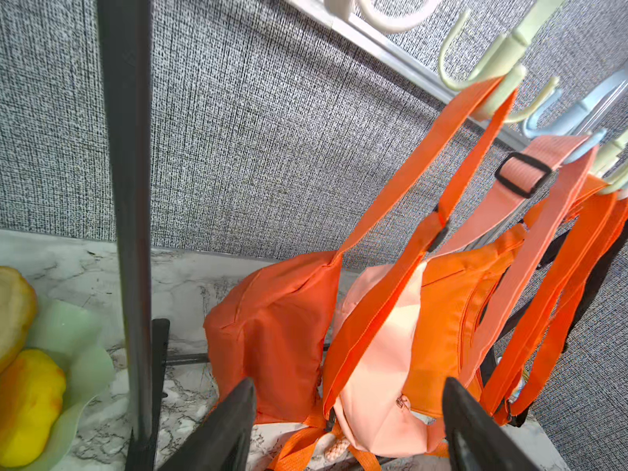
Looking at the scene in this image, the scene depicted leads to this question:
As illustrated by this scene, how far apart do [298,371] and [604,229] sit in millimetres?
392

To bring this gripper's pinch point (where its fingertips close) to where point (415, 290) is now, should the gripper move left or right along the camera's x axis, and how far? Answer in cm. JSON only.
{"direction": "right", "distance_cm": 10.4}

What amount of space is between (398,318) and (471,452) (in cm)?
24.5

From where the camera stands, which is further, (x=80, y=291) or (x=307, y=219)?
(x=307, y=219)

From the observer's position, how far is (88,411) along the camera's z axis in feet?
1.126

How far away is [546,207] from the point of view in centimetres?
23.2

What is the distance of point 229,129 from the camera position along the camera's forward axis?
497 mm

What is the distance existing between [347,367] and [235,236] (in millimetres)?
422

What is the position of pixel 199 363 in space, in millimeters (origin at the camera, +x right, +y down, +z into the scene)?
(-167, 179, 411)

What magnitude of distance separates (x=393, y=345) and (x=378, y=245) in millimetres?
468

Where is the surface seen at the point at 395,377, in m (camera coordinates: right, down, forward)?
(0.104, 0.168, 0.318)

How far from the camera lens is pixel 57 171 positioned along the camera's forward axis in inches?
18.49

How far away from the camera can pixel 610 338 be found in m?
0.523

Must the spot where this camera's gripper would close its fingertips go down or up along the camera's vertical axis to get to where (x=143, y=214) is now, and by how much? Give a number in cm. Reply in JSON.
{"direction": "up", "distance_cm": 6.2}

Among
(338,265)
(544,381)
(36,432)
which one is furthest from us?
(544,381)

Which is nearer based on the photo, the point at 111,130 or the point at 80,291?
the point at 111,130

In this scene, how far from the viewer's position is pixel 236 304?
23.9cm

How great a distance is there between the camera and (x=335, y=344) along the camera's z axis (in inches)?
11.76

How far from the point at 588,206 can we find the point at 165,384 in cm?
57.4

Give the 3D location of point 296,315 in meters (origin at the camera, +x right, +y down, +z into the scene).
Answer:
(-0.014, 0.070, 0.246)

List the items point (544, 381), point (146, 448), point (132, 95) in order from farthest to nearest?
point (544, 381) → point (146, 448) → point (132, 95)

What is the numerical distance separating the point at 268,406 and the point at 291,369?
0.205 feet

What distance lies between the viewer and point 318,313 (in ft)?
0.812

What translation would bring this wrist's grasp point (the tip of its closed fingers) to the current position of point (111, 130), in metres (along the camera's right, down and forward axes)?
(-0.096, -0.094, 0.029)

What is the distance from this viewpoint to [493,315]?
0.268 m

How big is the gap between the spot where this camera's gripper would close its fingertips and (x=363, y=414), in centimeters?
27.6

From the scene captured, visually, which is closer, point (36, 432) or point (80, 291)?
point (36, 432)
